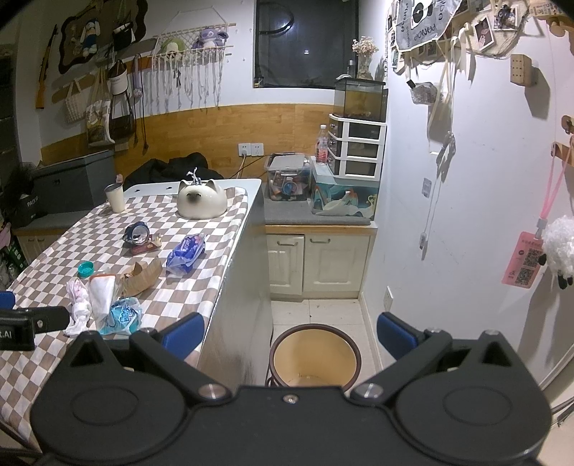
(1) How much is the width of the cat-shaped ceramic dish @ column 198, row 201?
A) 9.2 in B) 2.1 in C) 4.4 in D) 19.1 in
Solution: C
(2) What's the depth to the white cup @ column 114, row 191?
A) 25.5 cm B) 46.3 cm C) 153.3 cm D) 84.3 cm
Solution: D
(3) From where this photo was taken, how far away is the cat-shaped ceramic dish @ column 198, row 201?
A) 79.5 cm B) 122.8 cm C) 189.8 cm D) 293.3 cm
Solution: A
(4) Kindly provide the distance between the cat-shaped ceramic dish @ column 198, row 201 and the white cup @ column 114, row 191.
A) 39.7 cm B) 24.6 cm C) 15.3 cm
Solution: A
